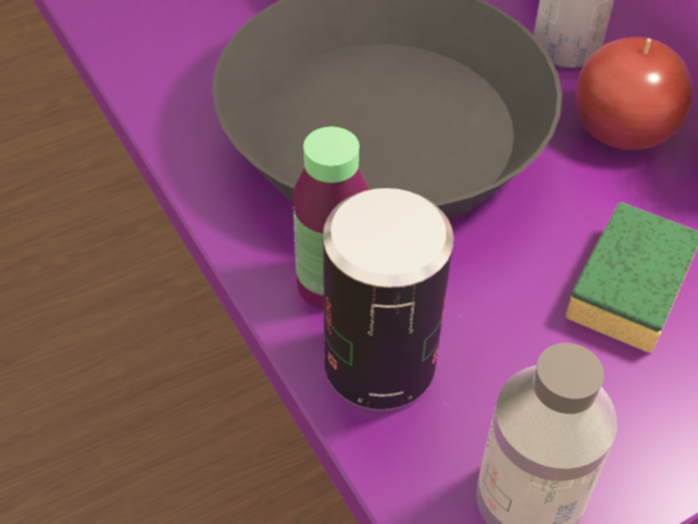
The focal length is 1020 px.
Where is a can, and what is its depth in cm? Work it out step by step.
Position in the image: (384, 296)
Endpoints: (324, 299), (445, 299)
Size in pixels = 445 - 324 = 121 px
Physical size ~ 6.4 cm
Distance = focal length * physical size / size in pixels = 1020 * 6.4 / 121 = 54.0 cm
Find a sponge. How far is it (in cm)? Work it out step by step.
Position in the image: (633, 277)
Endpoints: (591, 257), (677, 293)
Size in pixels = sqrt((677 - 591)**2 + (293 - 257)**2) = 93 px
Physical size ~ 5.5 cm
Distance = focal length * physical size / size in pixels = 1020 * 5.5 / 93 = 60.3 cm
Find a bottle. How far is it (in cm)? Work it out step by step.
Position in the image: (547, 440)
Endpoints: (491, 424), (608, 452)
Size in pixels = sqrt((608 - 491)**2 + (452 - 424)**2) = 120 px
Physical size ~ 5.6 cm
Distance = focal length * physical size / size in pixels = 1020 * 5.6 / 120 = 47.6 cm
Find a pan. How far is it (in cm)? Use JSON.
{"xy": [393, 89], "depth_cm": 76.5}
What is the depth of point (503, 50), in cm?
76.0
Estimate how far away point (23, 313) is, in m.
1.530
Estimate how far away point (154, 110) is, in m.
0.753
